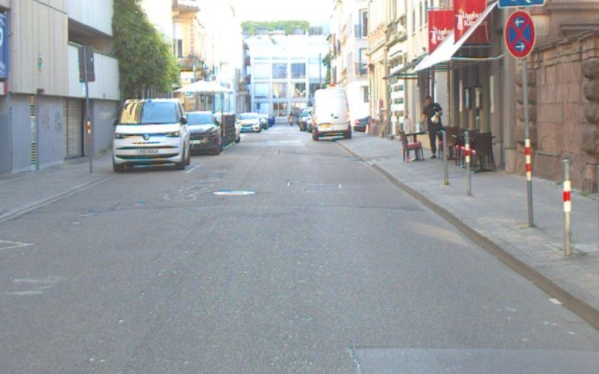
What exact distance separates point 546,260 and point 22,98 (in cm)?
2256

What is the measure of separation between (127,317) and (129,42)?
40.5 meters

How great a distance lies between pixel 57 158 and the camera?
120 ft

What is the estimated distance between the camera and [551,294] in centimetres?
1057

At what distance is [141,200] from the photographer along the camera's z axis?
21.3 meters

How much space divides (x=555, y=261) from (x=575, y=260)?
199 millimetres

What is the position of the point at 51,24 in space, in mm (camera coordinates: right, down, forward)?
(-7098, -4431, 34984)

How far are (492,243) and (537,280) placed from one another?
3.35 m

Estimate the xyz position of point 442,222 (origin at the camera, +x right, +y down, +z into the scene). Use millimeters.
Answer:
(1983, 475, 16926)

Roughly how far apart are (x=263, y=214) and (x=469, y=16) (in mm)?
12413

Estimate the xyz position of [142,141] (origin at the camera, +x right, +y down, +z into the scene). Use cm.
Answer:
(-416, -117, 3244)

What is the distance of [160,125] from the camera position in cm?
3269

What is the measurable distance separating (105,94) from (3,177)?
17.1m

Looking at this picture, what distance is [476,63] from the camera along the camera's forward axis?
1248 inches

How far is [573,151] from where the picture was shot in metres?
21.2

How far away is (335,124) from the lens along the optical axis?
215 ft

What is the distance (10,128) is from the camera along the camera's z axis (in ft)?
101

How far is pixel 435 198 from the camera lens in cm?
2062
